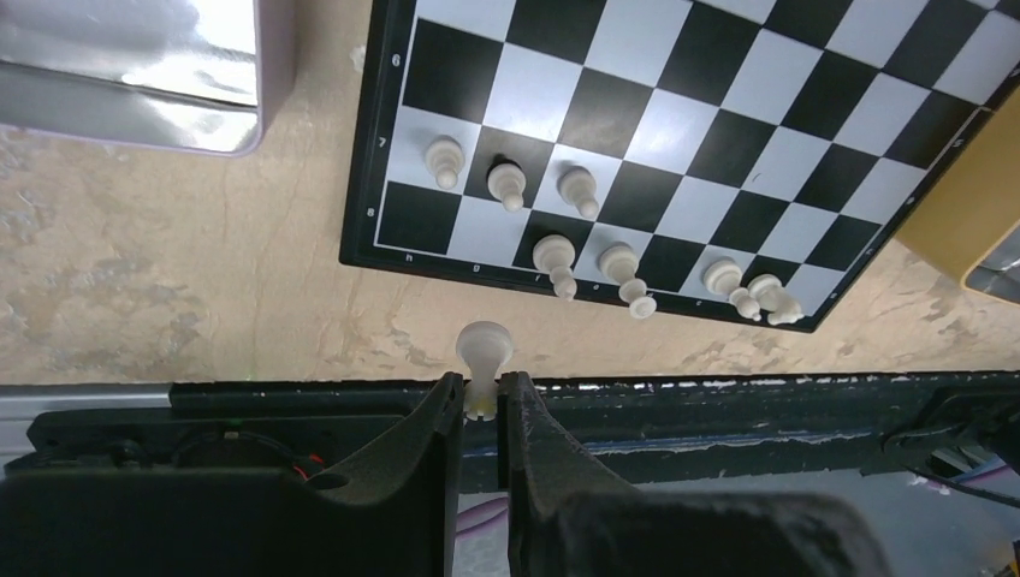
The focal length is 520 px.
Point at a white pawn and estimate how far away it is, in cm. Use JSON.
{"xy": [721, 279], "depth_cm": 26.3}
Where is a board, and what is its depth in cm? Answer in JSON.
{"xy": [766, 120], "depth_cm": 22.2}
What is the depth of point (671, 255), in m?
0.260
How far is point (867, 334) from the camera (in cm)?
35.5
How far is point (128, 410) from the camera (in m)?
0.284
